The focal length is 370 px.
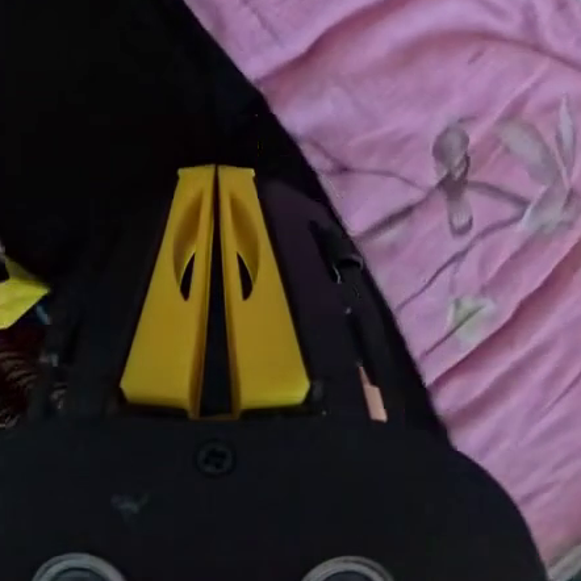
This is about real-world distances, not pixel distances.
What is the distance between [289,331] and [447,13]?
0.246 meters

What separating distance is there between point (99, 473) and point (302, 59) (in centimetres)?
22.7

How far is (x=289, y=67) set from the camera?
0.651 feet

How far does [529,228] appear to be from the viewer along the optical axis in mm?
250

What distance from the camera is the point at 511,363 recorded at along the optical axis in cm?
28.5

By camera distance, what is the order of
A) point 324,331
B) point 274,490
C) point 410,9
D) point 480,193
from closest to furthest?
1. point 274,490
2. point 324,331
3. point 410,9
4. point 480,193

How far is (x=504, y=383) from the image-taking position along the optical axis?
28.9 centimetres

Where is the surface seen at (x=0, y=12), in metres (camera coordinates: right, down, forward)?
(-0.187, -0.168, 0.140)

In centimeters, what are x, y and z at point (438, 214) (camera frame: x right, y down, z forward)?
(10.0, -4.5, 23.8)

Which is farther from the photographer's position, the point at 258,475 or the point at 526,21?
the point at 526,21

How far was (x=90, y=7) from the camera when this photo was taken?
0.491ft

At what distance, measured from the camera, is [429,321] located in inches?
10.40

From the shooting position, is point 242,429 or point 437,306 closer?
point 242,429

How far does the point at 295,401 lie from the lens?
0.069 meters

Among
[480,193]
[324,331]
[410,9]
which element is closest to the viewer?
[324,331]

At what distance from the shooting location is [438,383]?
0.939ft

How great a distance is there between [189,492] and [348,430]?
25 millimetres

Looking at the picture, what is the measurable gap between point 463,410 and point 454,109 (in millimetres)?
231

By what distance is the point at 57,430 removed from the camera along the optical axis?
5.1cm

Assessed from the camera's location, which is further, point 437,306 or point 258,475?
point 437,306

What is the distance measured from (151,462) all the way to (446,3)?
28.5 cm

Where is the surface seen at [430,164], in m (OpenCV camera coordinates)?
(0.094, -0.076, 0.227)

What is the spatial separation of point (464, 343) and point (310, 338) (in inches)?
9.44
